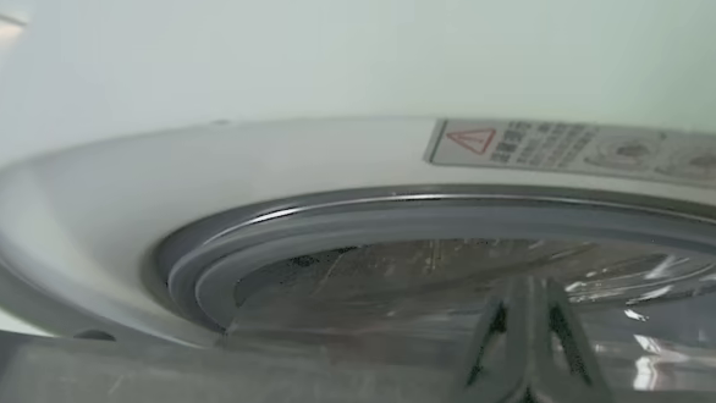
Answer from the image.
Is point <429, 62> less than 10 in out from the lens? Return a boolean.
true

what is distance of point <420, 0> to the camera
94 mm

